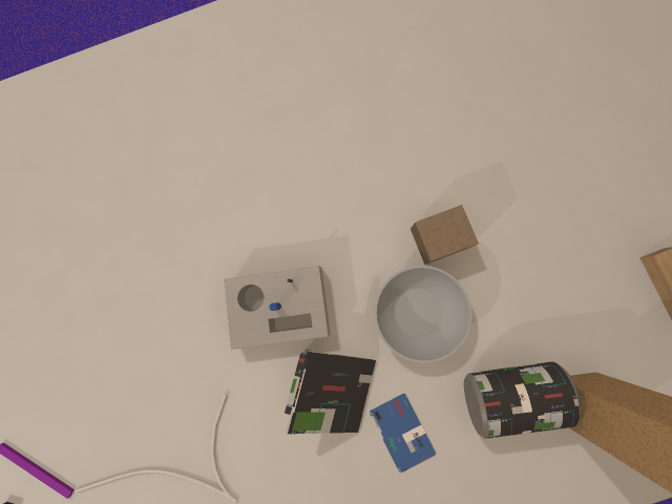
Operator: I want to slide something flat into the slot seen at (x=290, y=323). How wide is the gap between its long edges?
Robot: approx. 2 centimetres
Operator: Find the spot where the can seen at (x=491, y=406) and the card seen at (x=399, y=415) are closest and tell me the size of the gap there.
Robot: approx. 6 centimetres
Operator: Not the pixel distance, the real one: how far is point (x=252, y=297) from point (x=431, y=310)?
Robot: approx. 24 centimetres
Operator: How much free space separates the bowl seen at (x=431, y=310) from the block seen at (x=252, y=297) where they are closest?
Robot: approx. 6 centimetres
